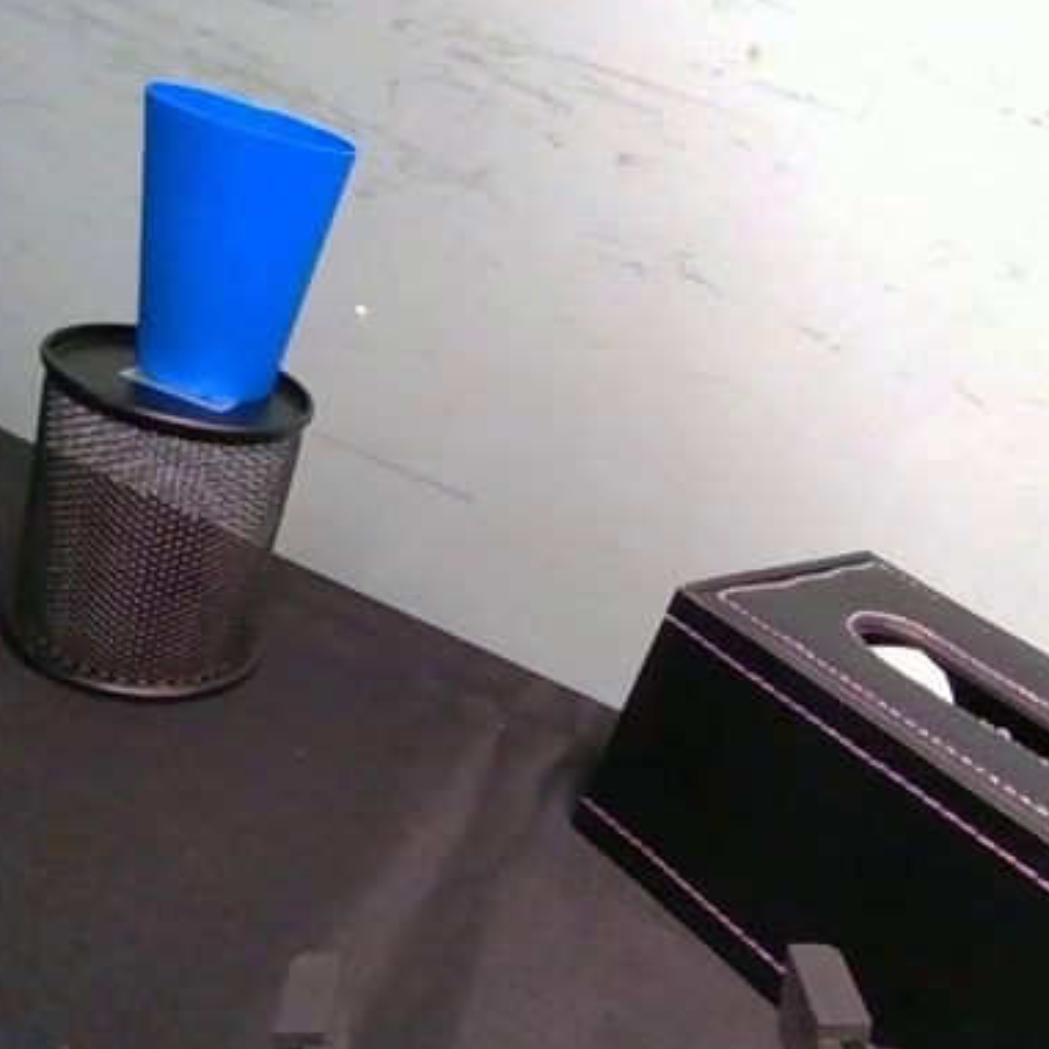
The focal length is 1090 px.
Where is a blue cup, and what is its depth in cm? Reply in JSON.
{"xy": [246, 183], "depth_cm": 30.2}
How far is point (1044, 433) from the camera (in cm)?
58.2
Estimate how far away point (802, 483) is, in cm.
63.8
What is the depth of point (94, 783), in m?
0.314
